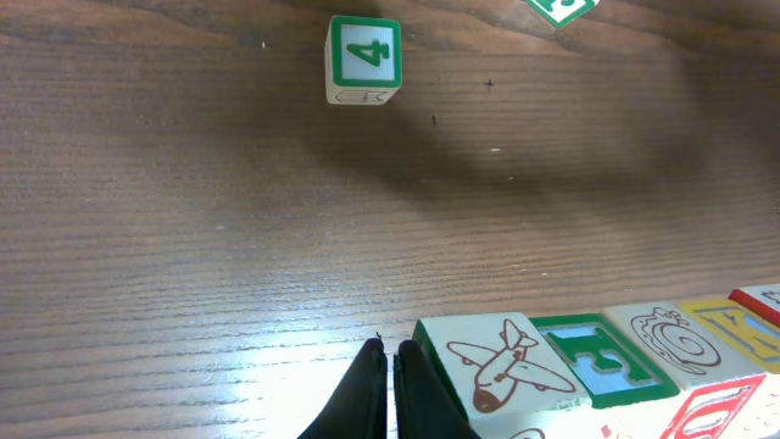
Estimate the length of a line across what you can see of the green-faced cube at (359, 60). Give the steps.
Physical size ≈ 3.1 cm
Opposite edges: (326, 60), (400, 60)
Apparent size = 400 − 326 = 74 px
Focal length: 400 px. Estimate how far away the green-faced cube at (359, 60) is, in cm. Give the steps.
Depth = focal length × physical size / apparent size = 400 × 3.1 / 74 = 16.8 cm
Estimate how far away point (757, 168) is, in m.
0.27
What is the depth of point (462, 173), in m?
0.21
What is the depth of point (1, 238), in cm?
16.1
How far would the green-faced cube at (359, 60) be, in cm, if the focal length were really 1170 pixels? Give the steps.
Depth = focal length × physical size / apparent size = 1170 × 3.1 / 74 = 49.0 cm
